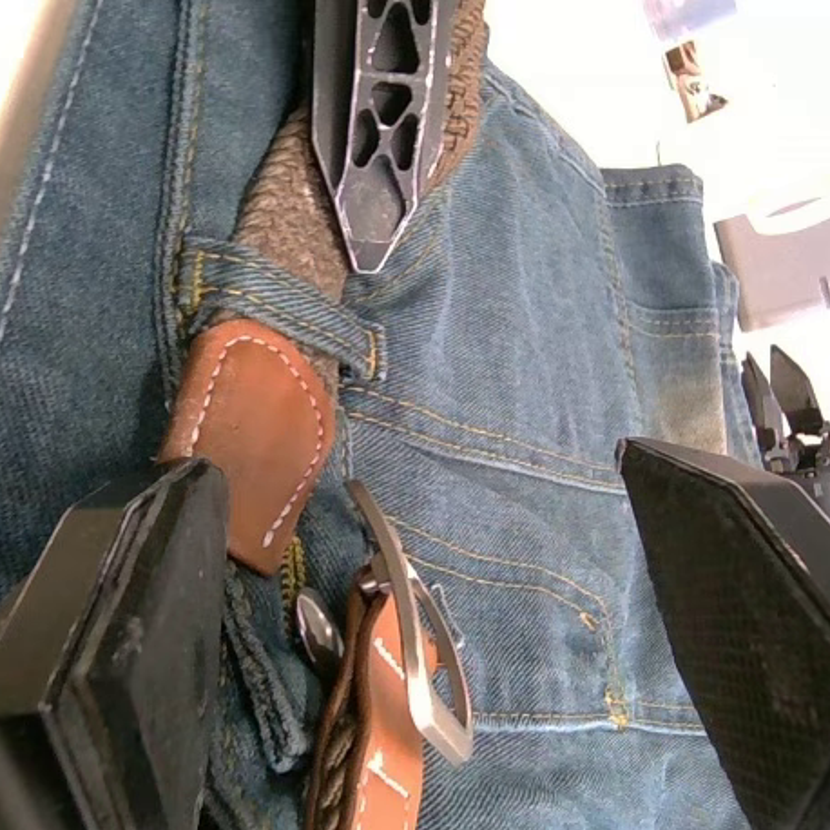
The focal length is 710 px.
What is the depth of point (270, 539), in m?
0.112
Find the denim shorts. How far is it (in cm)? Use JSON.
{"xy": [546, 318], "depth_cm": 24.1}
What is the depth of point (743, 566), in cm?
7.1
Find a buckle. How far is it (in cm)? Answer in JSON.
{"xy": [446, 729], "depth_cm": 11.0}
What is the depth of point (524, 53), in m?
0.286
